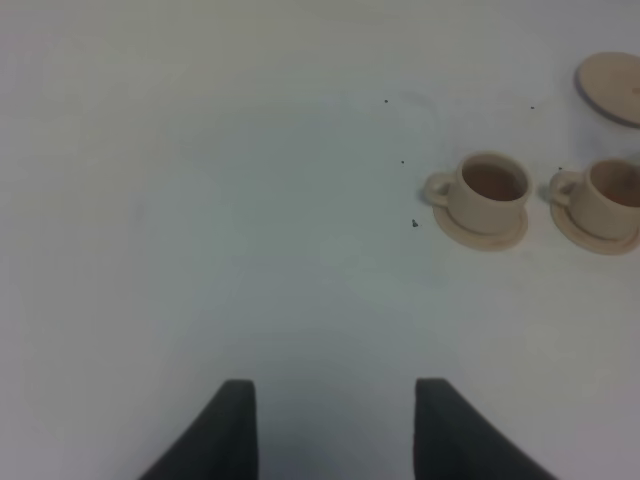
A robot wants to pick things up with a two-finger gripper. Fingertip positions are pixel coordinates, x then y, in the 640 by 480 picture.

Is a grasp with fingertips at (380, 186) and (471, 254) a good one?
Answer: No

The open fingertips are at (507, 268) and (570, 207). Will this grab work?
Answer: No

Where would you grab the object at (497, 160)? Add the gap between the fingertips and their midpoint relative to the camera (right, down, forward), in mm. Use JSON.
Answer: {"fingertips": [[443, 169], [535, 236]], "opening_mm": 90, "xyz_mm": [125, -33, 469]}

